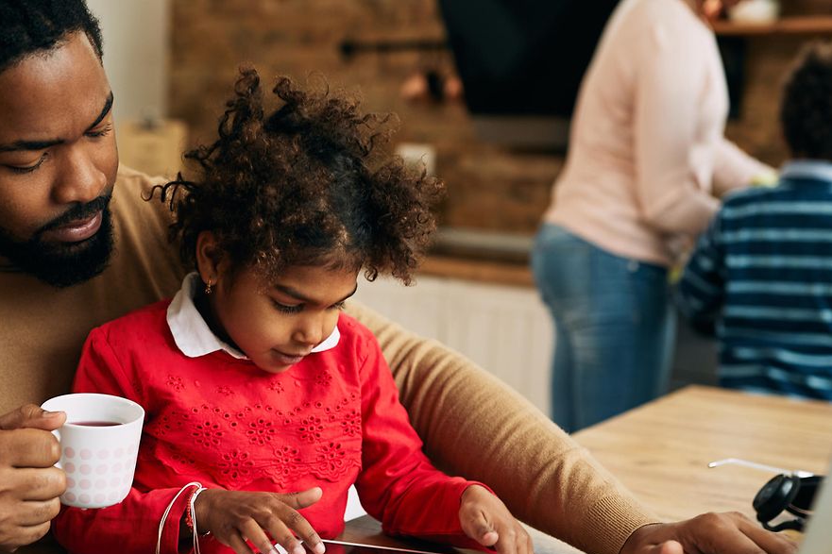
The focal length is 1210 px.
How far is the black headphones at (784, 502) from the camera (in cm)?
118.1
